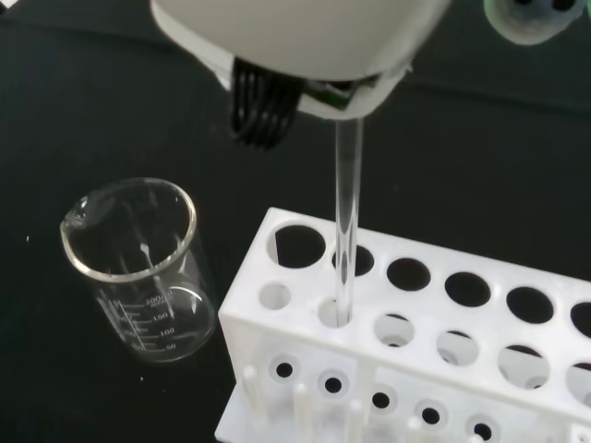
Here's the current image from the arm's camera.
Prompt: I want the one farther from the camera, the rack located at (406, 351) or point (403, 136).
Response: Point (403, 136).

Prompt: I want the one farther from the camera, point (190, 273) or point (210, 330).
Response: Point (210, 330).

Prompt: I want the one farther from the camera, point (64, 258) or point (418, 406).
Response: Point (64, 258).

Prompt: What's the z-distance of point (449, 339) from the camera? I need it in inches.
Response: About 13.6 inches.

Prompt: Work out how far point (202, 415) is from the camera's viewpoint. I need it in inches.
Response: About 12.8 inches.

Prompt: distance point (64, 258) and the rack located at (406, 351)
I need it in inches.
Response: About 10.3 inches.

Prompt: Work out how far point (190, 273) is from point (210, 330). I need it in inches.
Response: About 2.6 inches.

